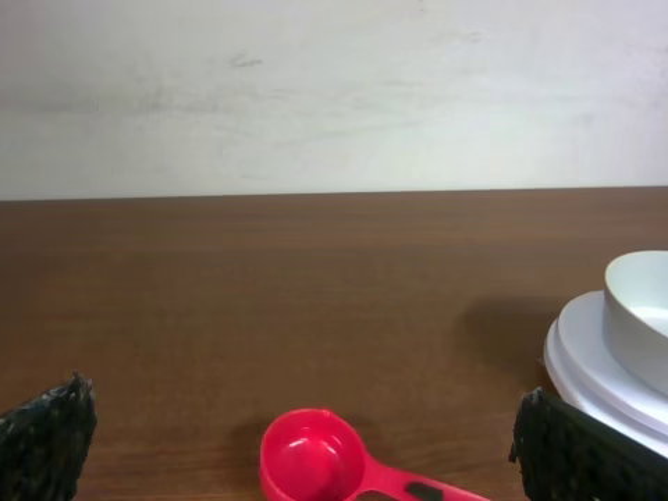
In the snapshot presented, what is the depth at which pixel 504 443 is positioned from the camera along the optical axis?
288mm

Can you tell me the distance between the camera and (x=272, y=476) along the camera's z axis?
24.5cm

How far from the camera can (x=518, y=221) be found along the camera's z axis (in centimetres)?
56.3

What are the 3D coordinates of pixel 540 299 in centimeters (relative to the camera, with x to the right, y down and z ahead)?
(18.9, 4.5, 42.3)

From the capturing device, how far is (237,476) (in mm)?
261

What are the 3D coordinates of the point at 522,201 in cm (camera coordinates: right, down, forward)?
(25.2, -6.6, 61.8)

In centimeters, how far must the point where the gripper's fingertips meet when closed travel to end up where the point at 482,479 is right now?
21.8

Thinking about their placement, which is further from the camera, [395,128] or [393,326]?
[395,128]

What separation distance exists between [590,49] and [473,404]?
1.609 feet

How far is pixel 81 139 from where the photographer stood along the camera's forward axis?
0.559 meters

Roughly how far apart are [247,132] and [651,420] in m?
0.496

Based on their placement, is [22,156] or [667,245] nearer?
[667,245]

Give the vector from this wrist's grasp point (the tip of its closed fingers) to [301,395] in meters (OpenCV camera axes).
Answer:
(-0.018, 0.068, 0.221)

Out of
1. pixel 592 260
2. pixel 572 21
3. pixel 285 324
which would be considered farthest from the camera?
pixel 572 21

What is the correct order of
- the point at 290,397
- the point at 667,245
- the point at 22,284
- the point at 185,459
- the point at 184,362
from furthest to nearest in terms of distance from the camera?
the point at 667,245 → the point at 22,284 → the point at 184,362 → the point at 290,397 → the point at 185,459

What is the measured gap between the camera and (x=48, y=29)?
0.497 meters

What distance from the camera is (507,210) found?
0.590 meters

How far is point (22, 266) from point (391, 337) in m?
0.380

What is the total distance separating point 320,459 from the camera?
26.2 cm

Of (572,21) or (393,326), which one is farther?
(572,21)

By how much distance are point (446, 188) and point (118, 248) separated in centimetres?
43.1

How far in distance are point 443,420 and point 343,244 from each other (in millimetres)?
244

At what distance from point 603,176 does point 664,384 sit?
47.5 centimetres

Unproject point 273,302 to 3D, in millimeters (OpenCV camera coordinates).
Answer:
(-55, 47, 409)

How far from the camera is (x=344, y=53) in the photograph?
0.543 meters

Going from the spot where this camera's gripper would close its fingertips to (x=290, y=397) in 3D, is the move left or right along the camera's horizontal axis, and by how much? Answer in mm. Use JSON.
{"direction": "left", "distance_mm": 25}

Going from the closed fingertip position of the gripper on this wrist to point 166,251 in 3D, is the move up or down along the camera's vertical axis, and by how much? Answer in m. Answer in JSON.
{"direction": "up", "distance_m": 0.033}
